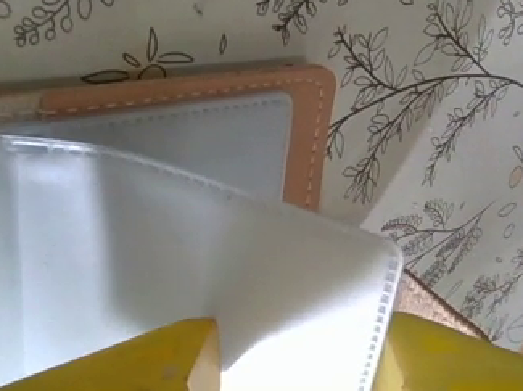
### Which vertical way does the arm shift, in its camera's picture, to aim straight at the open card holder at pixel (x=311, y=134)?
Up

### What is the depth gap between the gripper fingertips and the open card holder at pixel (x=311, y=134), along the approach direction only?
Approx. 41 mm

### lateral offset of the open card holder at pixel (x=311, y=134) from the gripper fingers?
3 mm right

